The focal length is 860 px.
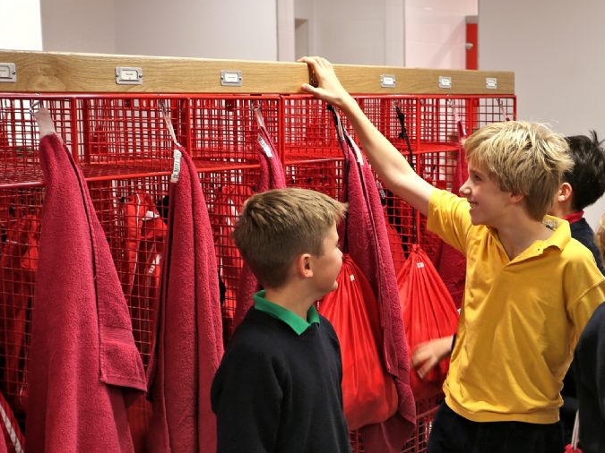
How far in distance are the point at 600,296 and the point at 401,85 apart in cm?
101

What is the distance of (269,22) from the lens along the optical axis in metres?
5.31

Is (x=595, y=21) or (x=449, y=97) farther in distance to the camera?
(x=595, y=21)

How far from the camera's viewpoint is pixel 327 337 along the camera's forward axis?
1812 millimetres

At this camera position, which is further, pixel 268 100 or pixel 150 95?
pixel 268 100

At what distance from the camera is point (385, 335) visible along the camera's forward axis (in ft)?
7.69

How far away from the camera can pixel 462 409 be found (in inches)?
84.3

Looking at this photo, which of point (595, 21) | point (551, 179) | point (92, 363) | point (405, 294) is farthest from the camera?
point (595, 21)

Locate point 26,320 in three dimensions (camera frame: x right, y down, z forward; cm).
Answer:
(-65, 22, 201)

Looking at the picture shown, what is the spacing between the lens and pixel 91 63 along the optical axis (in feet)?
5.95

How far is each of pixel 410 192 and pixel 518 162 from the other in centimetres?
39

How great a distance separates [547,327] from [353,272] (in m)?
0.53

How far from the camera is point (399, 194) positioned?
7.88 ft

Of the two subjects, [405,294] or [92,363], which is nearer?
[92,363]

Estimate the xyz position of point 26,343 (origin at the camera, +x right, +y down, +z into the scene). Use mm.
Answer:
(-656, 278, 2041)

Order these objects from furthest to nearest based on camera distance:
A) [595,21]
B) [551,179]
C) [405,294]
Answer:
[595,21], [405,294], [551,179]

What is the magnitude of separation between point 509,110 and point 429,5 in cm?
170

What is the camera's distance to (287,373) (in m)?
1.61

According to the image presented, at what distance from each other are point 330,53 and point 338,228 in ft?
10.8

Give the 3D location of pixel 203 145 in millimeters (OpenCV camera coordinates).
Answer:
(-285, -232, 2459)

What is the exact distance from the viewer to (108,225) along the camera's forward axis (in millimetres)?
2320

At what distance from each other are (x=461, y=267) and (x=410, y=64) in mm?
2592

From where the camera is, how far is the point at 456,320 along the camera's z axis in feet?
8.76
